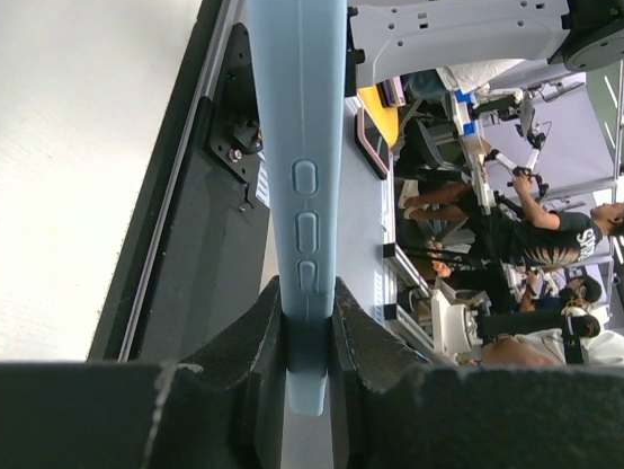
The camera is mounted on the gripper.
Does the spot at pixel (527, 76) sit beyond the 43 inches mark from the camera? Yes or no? Yes.
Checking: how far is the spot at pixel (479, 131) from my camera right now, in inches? 109.7 inches.
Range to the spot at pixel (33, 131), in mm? 280 millimetres.
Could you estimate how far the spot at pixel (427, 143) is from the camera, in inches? 77.7 inches.
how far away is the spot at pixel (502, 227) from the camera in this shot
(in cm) 316.8 centimetres.
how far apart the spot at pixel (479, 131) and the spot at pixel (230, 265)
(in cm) 270.4 centimetres.
